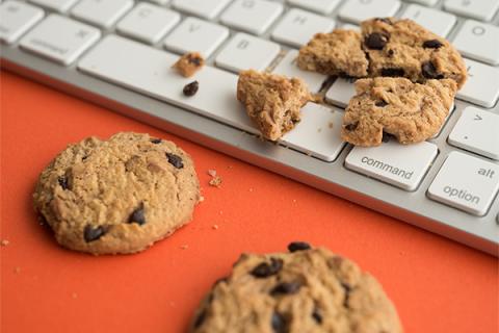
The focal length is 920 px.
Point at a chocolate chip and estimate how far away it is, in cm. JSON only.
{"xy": [267, 269], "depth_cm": 22.6}
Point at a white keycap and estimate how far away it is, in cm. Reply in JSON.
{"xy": [165, 80], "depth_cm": 28.0}
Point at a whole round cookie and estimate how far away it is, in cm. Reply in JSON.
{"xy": [116, 193], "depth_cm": 24.7}
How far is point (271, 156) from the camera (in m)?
0.260
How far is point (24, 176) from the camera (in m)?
0.266
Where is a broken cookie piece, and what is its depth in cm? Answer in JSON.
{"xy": [396, 110], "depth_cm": 25.4}
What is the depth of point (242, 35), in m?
0.291
